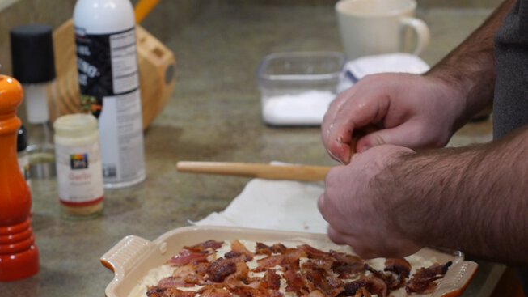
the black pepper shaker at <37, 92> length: 17 centimeters
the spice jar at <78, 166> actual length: 11 centimeters
